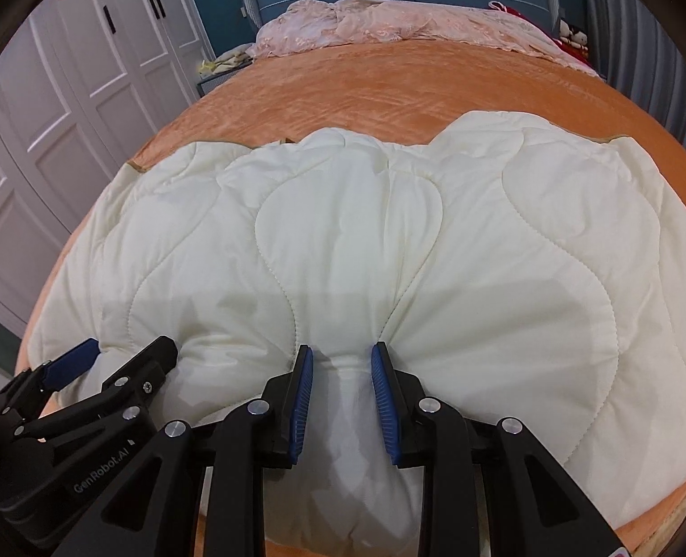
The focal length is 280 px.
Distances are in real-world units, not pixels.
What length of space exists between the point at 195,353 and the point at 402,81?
1.743 feet

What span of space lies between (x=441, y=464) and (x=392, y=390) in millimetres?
35

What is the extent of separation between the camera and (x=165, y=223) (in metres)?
0.143

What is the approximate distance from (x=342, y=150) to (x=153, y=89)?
1633 millimetres

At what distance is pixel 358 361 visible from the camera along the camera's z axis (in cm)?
11.4

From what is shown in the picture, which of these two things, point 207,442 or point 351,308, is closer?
point 207,442

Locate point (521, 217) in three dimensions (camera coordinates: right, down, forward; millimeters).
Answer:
(84, -30, 109)

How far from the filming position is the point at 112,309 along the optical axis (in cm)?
12.2

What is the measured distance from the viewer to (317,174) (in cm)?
15.5

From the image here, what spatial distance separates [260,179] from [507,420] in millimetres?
172

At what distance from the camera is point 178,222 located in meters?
0.143

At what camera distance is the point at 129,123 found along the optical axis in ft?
2.922

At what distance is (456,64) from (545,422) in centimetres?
74.7

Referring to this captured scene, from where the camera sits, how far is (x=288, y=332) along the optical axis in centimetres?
11.8

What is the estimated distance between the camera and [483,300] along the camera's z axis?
10.2cm

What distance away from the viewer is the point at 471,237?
11.3 centimetres

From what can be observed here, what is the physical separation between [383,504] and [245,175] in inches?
7.48

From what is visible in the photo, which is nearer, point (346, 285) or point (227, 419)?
point (227, 419)

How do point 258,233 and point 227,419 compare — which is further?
point 258,233

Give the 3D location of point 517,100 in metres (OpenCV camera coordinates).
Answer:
(0.294, -0.302, 0.324)

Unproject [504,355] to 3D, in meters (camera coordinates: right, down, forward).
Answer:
(0.063, 0.030, 0.092)

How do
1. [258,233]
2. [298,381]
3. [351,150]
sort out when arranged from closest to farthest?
1. [298,381]
2. [258,233]
3. [351,150]

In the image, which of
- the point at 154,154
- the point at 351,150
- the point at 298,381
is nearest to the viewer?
the point at 298,381
